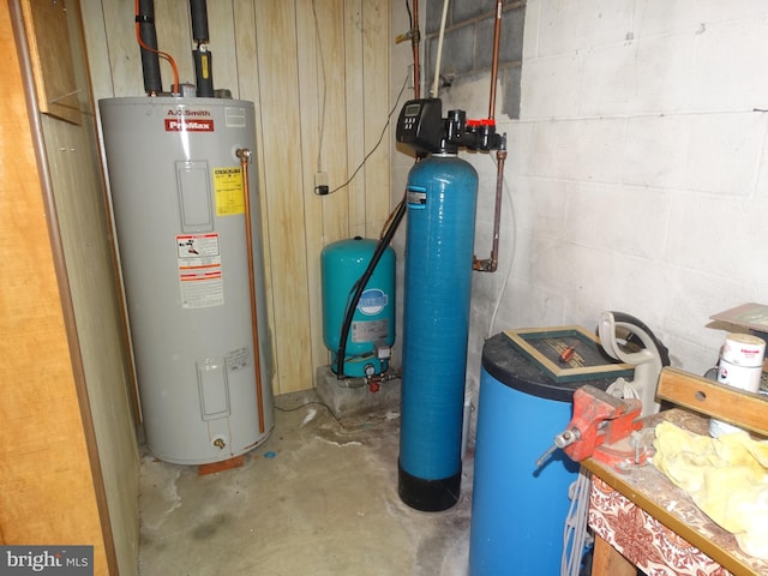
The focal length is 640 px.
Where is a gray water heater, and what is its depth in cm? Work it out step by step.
Position in the image: (193, 273)
Opposite edges: (172, 100), (215, 460)
Size in pixels = √((215 − 172)² + (460 − 100)²) = 363 px
Physical size ≈ 123.2 cm
Depth = focal length × physical size / size in pixels = 640 × 123.2 / 363 = 217.2 cm
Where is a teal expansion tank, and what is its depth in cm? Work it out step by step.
Position in the image: (367, 309)
Opposite edges: (353, 238), (364, 376)
Size in pixels = √((364 − 353)² + (376 − 238)²) = 138 px
Physical size ≈ 58.1 cm
Depth = focal length × physical size / size in pixels = 640 × 58.1 / 138 = 269.4 cm
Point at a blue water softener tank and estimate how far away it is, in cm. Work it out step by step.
Position in the image: (435, 328)
Opposite edges: (427, 510), (444, 153)
Size in pixels = √((444 − 427)² + (510 − 153)²) = 357 px
Physical size ≈ 112.7 cm
Depth = focal length × physical size / size in pixels = 640 × 112.7 / 357 = 202.0 cm
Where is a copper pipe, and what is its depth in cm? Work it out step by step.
Position in the image: (251, 285)
Opposite edges: (244, 148), (261, 431)
Size in pixels = √((261 − 244)² + (431 − 148)²) = 284 px
Physical size ≈ 95.1 cm
Depth = focal length × physical size / size in pixels = 640 × 95.1 / 284 = 214.3 cm
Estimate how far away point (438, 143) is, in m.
2.000
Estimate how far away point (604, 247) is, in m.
1.789
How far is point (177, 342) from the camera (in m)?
2.196
